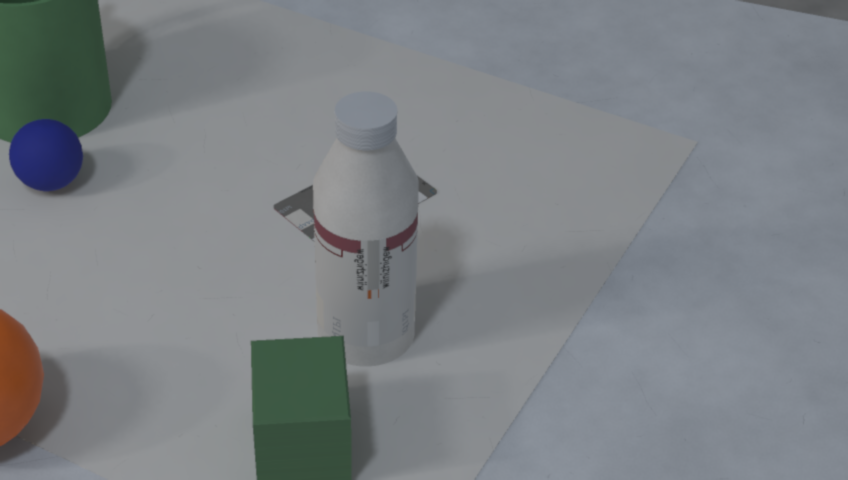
Query: the block near <301, 409> vs point <465, 13>, which is further away
A: the block near <301, 409> B: point <465, 13>
Result: B
Query: Between point <332, 334> and point <70, 48>, what's the distance?
A: 25.6 centimeters B: 12.8 centimeters
Result: A
Query: How much farther from the camera is the ball near <46, 155> than the bottle near <366, 233>?
A: 13.5 centimeters B: 27.9 centimeters
Result: A
Query: How far off is the block near <301, 409> from the ball near <46, 155>?
A: 12.4 centimeters B: 26.3 centimeters
Result: B
Query: What distance is point <408, 327> from the camera at?
A: 167.6 centimeters B: 80.2 centimeters C: 350.1 centimeters
Result: B
Query: How far does the camera sit from point <231, 210>?
A: 89.6 centimeters B: 21.9 centimeters C: 181.3 centimeters D: 44.3 centimeters
Result: A
